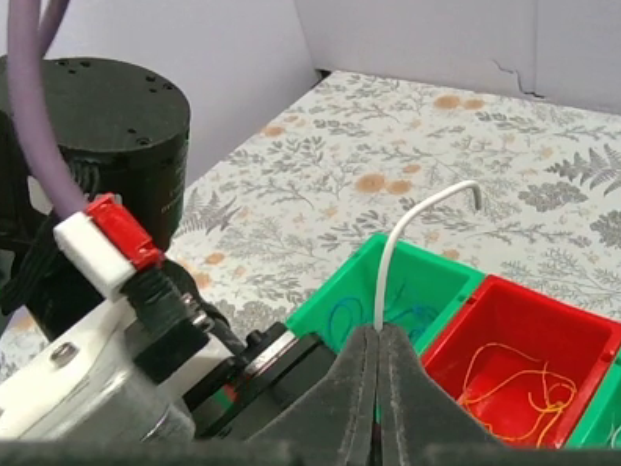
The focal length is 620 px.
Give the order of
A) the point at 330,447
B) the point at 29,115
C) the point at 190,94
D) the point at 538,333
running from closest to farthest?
the point at 330,447, the point at 29,115, the point at 538,333, the point at 190,94

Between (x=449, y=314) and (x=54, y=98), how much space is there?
1.128 ft

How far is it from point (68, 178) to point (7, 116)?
31 mm

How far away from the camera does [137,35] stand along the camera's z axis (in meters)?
0.850

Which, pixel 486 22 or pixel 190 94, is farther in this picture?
pixel 190 94

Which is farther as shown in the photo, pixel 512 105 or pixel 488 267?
pixel 512 105

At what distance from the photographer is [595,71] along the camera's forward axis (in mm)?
735

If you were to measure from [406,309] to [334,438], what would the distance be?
1.627ft

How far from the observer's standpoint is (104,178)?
206mm

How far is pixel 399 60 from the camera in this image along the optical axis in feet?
3.015

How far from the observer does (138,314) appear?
0.181m

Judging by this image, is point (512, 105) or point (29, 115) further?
point (512, 105)

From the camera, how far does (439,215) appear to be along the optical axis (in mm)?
687

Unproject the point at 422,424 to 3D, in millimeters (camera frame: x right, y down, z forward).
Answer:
(16, 27, 84)

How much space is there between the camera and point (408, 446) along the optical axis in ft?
0.245

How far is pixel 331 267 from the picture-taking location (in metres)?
0.670

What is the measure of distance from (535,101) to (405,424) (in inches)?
31.95

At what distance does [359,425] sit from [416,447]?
11mm

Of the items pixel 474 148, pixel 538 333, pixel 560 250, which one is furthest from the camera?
pixel 474 148

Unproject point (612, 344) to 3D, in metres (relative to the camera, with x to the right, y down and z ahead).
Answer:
(0.214, 0.079, 0.412)

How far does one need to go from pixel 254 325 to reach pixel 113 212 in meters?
0.460

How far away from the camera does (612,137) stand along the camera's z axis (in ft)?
2.350

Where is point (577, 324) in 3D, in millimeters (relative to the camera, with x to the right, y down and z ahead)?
(201, 68, 440)
